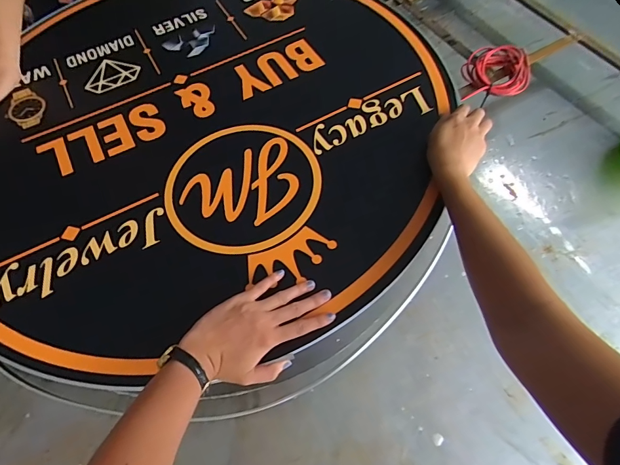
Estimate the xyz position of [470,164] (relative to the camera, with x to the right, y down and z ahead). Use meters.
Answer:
(0.232, -0.098, 0.553)

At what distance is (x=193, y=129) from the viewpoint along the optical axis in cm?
64.8

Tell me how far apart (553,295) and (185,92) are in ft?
2.104

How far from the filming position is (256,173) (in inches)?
23.40

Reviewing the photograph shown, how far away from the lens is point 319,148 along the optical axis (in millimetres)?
619

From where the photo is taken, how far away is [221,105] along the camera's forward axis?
67.5 centimetres

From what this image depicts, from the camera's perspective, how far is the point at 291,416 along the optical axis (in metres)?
0.564

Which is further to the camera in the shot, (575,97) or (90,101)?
(575,97)

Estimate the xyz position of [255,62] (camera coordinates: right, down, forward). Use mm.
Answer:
(-103, -323, 728)

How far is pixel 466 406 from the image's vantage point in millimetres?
563

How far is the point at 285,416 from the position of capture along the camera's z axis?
22.18 inches

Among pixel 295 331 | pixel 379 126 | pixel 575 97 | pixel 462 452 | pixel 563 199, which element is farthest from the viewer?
pixel 575 97

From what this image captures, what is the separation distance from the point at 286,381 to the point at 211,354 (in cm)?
21.7

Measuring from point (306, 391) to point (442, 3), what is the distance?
112.4cm

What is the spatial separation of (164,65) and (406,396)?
0.724 meters

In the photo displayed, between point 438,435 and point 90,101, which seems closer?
point 438,435

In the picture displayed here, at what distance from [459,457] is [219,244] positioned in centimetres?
44.5

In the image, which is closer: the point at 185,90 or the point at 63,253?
the point at 63,253

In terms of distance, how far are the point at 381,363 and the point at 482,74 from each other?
24.05 inches

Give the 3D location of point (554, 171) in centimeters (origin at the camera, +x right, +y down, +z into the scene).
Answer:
(49.4, -12.2, 77.4)

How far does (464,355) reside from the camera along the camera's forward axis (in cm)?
59.4

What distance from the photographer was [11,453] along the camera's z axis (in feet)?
1.870

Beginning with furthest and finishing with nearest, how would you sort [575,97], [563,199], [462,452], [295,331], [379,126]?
1. [575,97]
2. [563,199]
3. [379,126]
4. [462,452]
5. [295,331]
